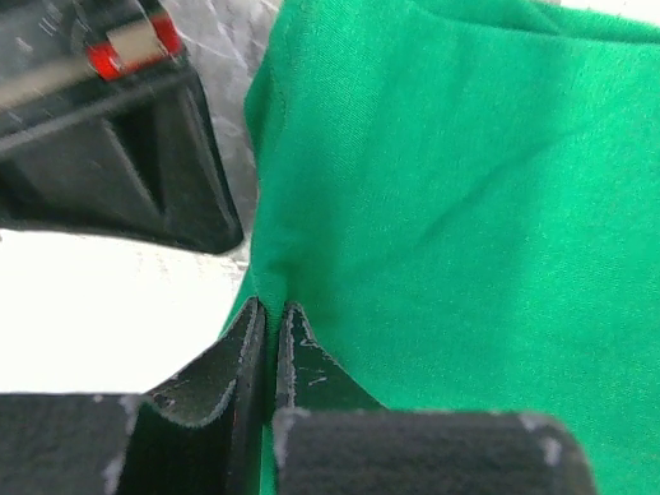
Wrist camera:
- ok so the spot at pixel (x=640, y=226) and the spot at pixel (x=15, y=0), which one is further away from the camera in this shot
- My answer is the spot at pixel (x=640, y=226).
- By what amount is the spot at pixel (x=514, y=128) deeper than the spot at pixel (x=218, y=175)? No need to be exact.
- Something like 1 inch.
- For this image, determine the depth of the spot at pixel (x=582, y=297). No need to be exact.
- Maybe 7 inches.
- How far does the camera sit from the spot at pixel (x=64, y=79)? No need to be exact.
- Depth: 4 inches.
